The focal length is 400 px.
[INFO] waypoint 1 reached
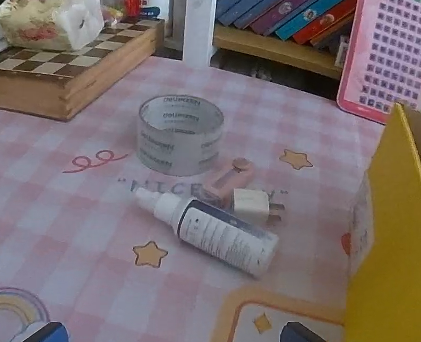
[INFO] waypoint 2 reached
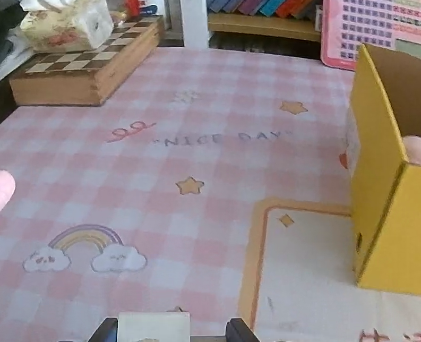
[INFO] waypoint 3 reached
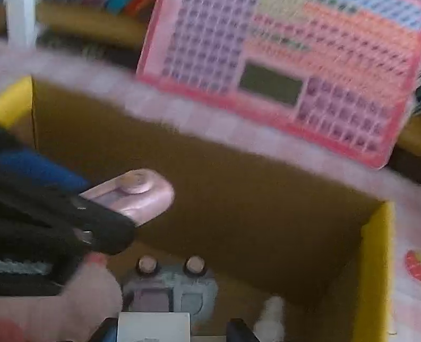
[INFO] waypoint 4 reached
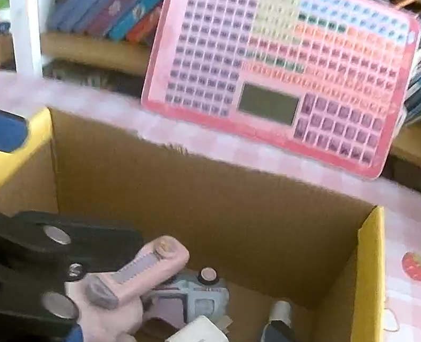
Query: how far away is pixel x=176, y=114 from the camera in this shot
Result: 50 centimeters
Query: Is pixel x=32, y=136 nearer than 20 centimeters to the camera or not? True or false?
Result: false
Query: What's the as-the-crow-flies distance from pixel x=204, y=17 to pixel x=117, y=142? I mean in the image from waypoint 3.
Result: 26 centimeters
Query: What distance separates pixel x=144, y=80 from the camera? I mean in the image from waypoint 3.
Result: 47 centimeters
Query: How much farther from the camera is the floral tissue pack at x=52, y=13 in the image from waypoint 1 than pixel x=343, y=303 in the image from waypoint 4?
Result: 19 centimeters
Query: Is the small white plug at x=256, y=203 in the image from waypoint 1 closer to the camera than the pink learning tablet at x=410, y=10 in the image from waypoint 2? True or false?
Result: true
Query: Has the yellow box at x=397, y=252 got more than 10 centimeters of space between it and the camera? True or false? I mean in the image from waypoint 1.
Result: true
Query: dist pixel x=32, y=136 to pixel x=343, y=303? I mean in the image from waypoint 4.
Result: 23 centimeters
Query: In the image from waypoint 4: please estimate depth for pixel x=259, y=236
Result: 27 centimeters
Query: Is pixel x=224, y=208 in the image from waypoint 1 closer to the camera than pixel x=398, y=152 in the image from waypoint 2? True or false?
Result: false
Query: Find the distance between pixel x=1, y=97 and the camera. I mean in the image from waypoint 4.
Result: 50 centimeters
